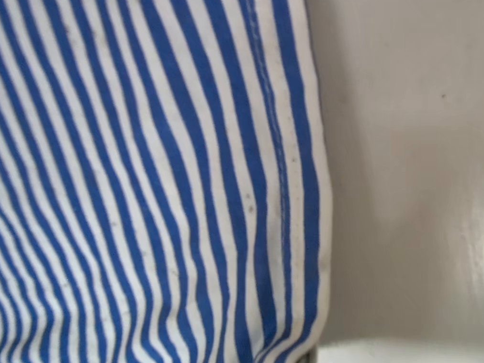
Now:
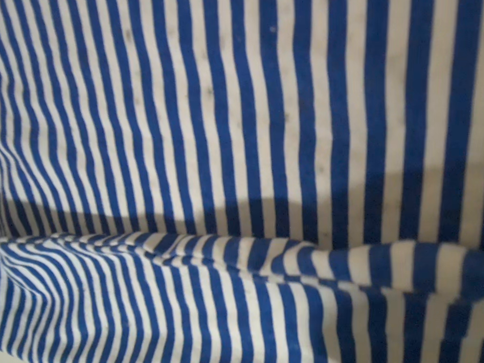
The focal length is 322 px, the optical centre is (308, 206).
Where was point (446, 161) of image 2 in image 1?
moved
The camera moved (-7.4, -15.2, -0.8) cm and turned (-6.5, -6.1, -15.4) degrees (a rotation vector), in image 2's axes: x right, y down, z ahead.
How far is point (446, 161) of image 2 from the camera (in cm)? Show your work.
Same point in image 1: it moved, so can't triangulate
Depth by eye ≈ 7.6 cm
